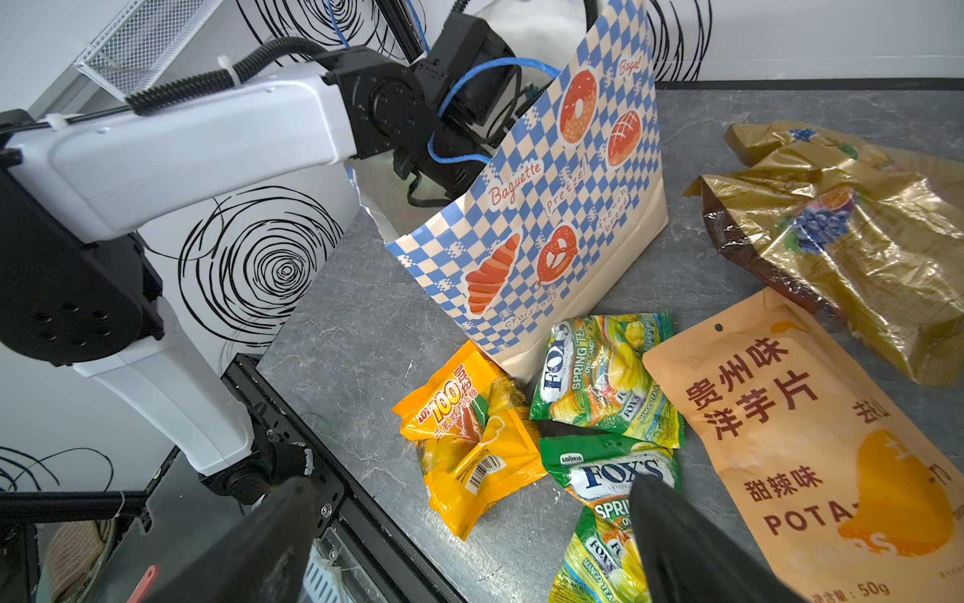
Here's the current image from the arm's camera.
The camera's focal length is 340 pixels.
The width across the orange pouch seen at (463, 415) works out to 0.135 meters.
The actual distance between the green snack pack seen at (597, 390) and the cream checkered paper bag seen at (517, 258) is close to 0.165 meters.
